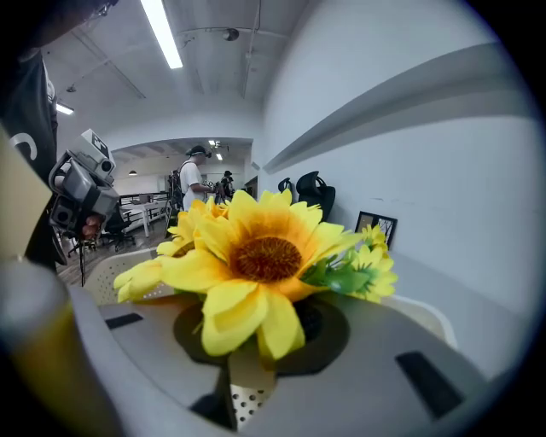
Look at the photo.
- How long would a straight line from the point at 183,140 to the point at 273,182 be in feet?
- 6.8 ft
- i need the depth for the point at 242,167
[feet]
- 13.3 ft
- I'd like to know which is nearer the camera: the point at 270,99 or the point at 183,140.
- the point at 270,99
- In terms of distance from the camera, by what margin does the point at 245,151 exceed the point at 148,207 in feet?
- 3.7 ft
